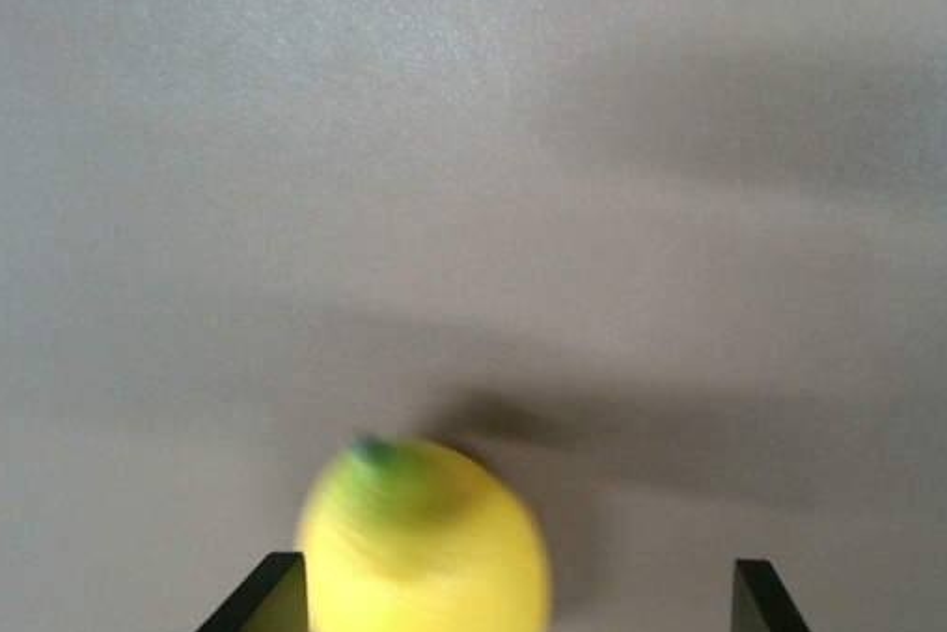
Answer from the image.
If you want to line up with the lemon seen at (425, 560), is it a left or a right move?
left
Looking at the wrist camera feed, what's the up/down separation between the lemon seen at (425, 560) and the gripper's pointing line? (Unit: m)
0.007 metres up
